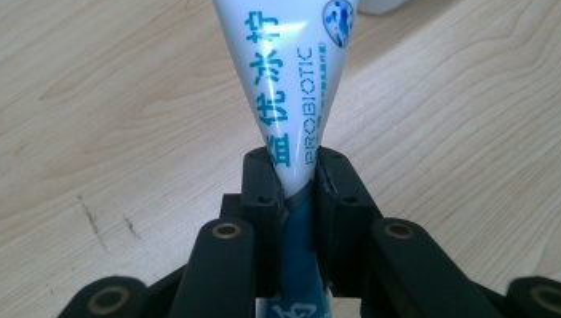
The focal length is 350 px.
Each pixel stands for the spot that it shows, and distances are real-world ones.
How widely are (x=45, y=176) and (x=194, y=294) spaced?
0.22 m

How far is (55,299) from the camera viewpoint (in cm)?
20.6

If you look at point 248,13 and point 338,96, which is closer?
point 248,13

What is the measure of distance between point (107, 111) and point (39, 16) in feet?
0.33

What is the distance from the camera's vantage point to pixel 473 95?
239 millimetres

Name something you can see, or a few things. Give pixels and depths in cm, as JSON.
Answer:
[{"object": "tube", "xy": [290, 85], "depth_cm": 8.4}]

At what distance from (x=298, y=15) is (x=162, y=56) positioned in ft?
0.63

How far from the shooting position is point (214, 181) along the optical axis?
0.22 m

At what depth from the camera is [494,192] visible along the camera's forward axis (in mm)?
225

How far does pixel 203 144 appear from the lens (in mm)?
230

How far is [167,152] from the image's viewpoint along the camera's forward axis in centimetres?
22.8

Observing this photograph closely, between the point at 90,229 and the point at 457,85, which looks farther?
the point at 457,85

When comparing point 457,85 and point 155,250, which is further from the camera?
point 457,85

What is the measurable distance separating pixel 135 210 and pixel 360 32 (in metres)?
0.20

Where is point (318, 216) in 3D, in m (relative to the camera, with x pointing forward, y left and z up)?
(0.091, -0.010, -0.015)

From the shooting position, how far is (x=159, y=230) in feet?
0.71

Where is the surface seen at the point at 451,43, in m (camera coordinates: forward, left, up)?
(0.248, -0.118, 0.080)

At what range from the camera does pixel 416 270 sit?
0.205ft
